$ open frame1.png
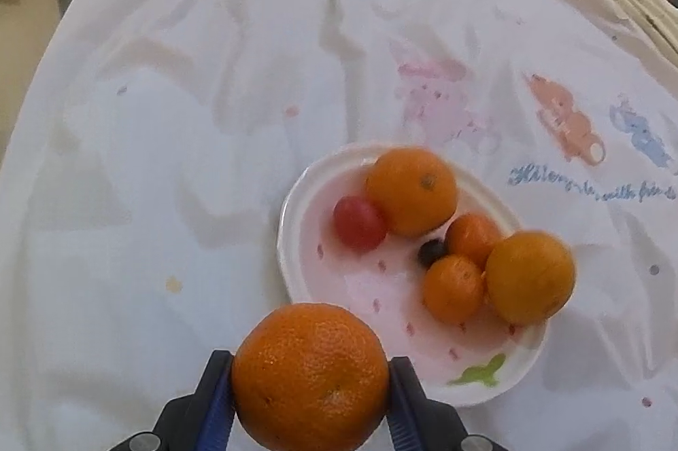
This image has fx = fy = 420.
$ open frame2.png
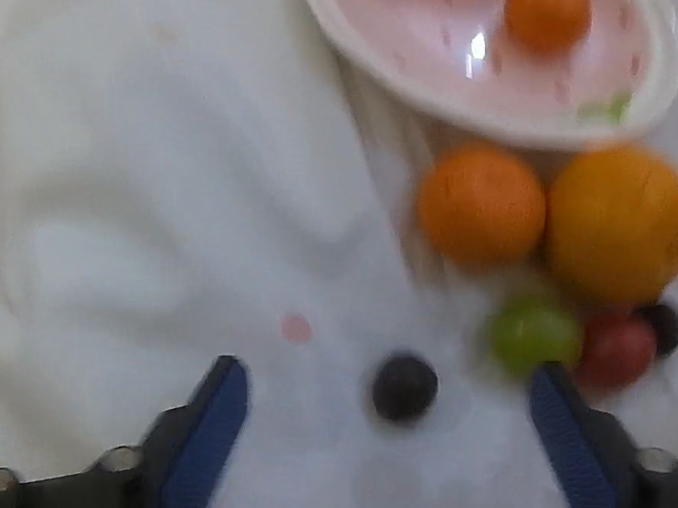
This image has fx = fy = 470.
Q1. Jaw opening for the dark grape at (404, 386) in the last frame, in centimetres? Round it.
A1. 2 cm

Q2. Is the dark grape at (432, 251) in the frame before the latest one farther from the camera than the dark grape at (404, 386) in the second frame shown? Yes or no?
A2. yes

